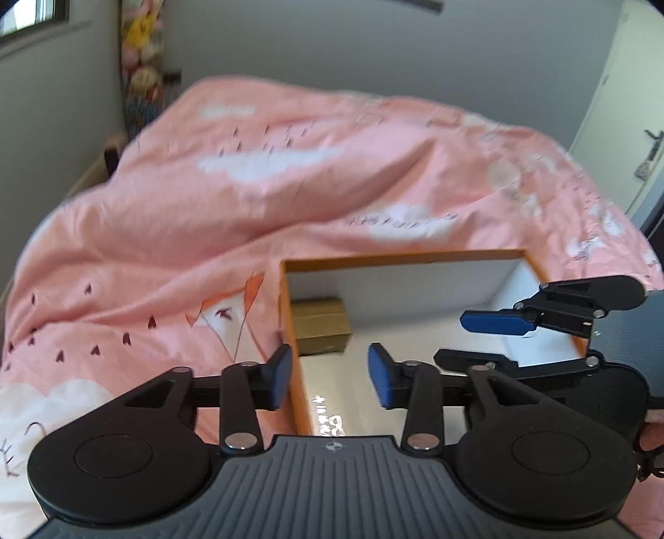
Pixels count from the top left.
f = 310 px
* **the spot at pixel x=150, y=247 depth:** 0.329 m
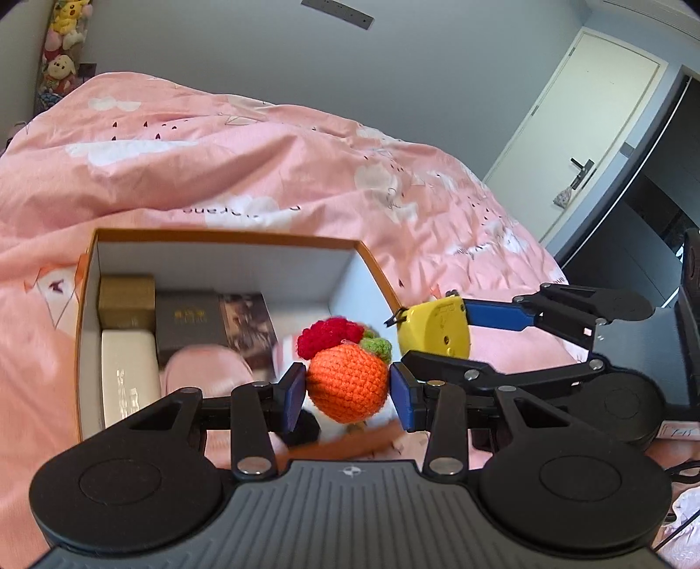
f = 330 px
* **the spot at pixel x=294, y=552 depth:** 0.039 m
